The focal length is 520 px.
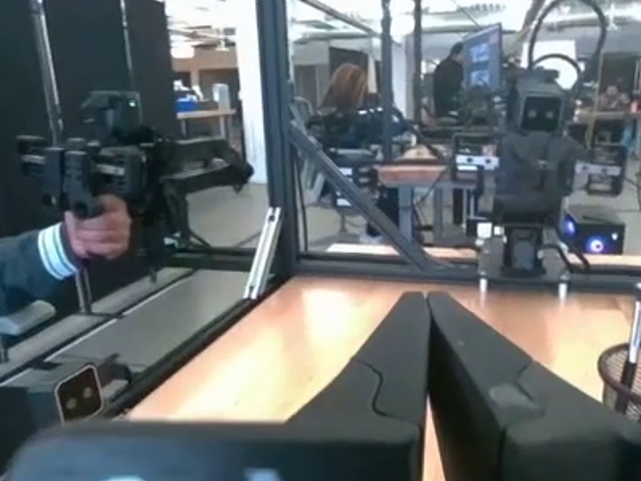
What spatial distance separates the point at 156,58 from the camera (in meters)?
3.14

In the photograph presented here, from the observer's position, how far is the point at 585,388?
1.571ft

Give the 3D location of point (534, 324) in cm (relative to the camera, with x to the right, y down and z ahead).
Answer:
(26.7, 10.4, 62.4)

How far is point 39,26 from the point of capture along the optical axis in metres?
2.35

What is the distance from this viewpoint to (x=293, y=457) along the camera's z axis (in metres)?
0.04

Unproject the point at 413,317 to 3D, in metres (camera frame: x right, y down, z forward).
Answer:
(0.017, 0.014, 0.092)

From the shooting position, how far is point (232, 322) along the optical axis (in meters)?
0.71

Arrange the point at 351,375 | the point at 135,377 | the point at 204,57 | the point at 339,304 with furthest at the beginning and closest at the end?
the point at 204,57
the point at 339,304
the point at 135,377
the point at 351,375

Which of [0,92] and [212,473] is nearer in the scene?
[212,473]

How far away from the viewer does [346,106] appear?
2838mm

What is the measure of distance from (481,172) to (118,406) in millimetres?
437

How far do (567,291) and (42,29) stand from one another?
8.112 feet

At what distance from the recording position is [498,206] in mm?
720

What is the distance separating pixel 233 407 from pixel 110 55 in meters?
2.69

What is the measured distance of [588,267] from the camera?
751 millimetres

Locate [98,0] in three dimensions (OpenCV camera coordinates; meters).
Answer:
(-1.091, -1.191, 2.678)

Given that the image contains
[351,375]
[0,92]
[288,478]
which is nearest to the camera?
[288,478]

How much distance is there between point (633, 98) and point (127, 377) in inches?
186.34

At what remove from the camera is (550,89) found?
21.45 inches

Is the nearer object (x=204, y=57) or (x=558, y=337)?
(x=558, y=337)

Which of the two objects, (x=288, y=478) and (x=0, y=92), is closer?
(x=288, y=478)

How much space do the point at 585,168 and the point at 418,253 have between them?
1.080 feet

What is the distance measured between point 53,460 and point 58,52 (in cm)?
278.5
